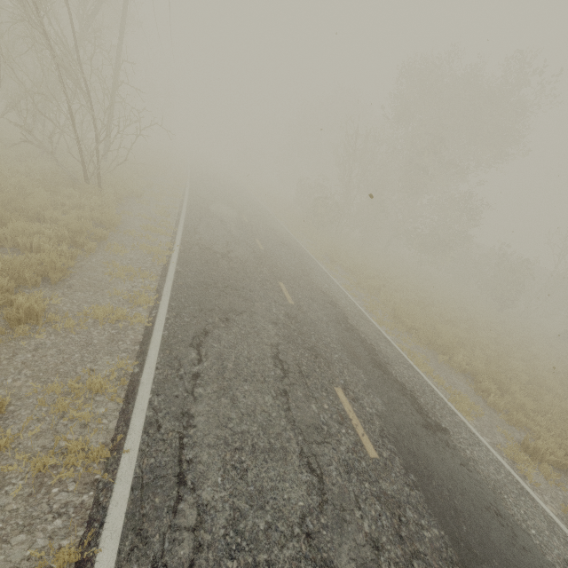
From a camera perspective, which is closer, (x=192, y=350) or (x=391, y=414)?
(x=192, y=350)

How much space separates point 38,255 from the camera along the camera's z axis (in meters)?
6.14

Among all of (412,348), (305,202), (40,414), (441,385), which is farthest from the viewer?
(305,202)

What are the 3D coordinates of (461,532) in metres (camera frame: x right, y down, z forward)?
(2.52, 3.53, 4.04)

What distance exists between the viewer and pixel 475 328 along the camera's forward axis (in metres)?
16.0

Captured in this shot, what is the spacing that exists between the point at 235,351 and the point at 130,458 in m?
2.65

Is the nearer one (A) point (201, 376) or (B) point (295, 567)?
(B) point (295, 567)

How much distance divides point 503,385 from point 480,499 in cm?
628

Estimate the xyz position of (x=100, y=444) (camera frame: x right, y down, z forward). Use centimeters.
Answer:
(-214, 187, 332)

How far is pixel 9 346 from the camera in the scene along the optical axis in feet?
14.0

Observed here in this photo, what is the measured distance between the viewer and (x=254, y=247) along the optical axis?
13.0 meters

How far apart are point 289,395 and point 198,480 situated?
2158mm

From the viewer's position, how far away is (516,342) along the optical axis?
52.9ft

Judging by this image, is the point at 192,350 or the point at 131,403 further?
the point at 192,350

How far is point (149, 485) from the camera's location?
10.5ft

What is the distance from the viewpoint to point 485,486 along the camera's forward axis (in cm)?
509

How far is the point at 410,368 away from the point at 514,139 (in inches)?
970

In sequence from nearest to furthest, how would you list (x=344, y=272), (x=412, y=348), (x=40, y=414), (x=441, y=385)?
(x=40, y=414), (x=441, y=385), (x=412, y=348), (x=344, y=272)

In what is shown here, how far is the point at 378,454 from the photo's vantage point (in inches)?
186

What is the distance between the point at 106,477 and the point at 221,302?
15.1 ft

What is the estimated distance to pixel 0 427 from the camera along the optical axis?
3.29 meters

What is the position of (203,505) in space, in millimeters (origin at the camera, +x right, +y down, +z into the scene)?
(-901, 2485, 3188)
